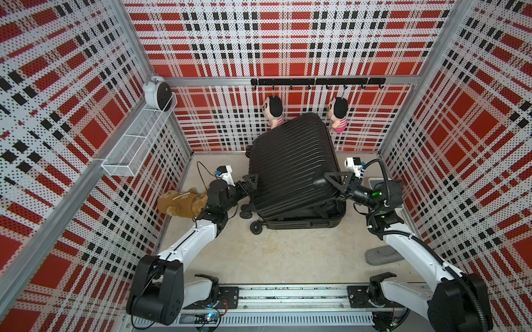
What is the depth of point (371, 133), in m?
1.188
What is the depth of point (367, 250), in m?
0.860
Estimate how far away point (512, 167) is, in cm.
58.0
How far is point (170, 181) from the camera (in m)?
1.085
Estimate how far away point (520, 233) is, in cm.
56.2
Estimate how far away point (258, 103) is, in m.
1.034
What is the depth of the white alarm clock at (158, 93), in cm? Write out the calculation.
Opposite edges: (154, 76), (161, 110)
True span ≈ 13.2 cm
Span in pixels = sqrt((161 - 154)^2 + (110 - 76)^2) = 35 px
Focal length ≈ 200 px
Depth = focal length * true span / span in pixels = 200 * 13.2 / 35 = 75.4 cm
